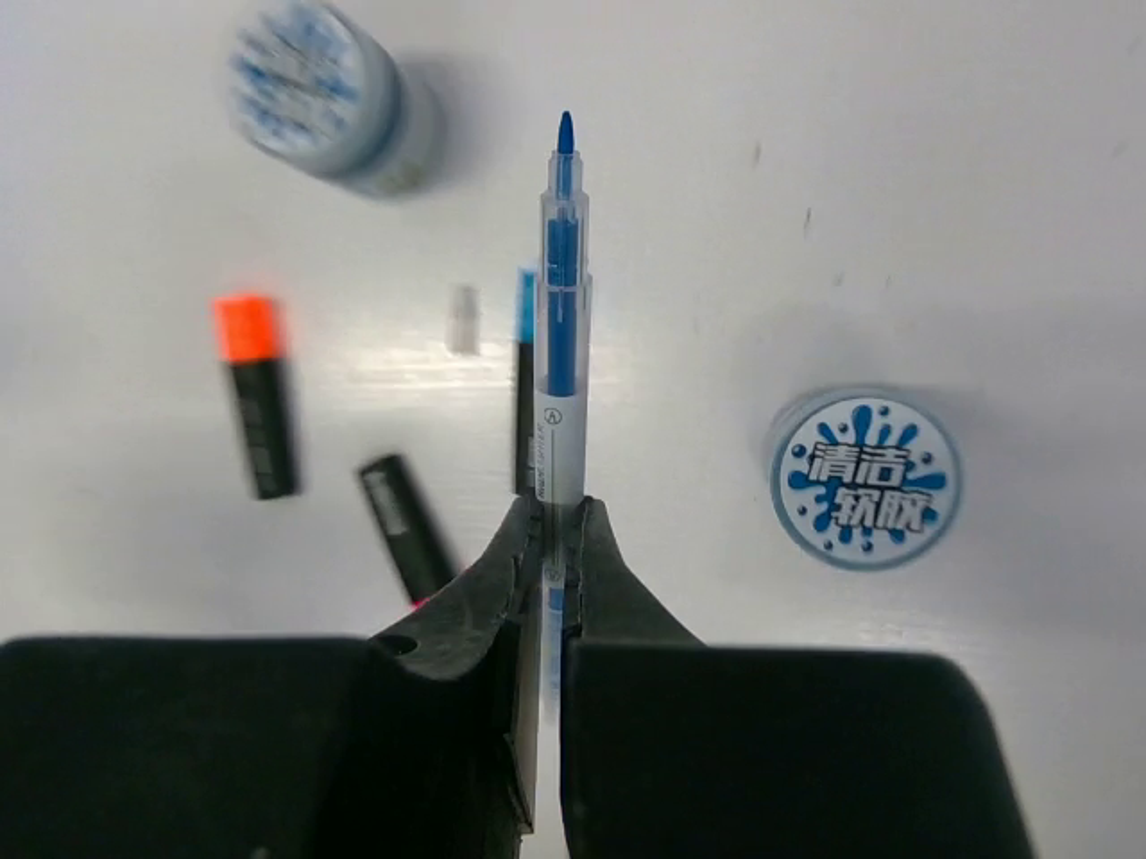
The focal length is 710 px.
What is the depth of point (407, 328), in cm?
35.1
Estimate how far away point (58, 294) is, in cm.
39.5
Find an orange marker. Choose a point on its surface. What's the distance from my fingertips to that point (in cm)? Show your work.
Where the fingertips would meet: at (561, 514), depth ≈ 14.9 cm
Orange marker: at (248, 331), depth ≈ 35.4 cm
Forward = object depth - fingertip depth = 35.4 - 14.9 = 20.5 cm
Right of the fingertips ≈ -16.7 cm
Down from the fingertips ≈ -6.6 cm
Total distance = sqrt(forward^2 + right^2 + down^2) = sqrt(20.5^2 + (-16.7)^2 + (-6.6)^2) = 27.3 cm
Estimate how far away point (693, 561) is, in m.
0.329
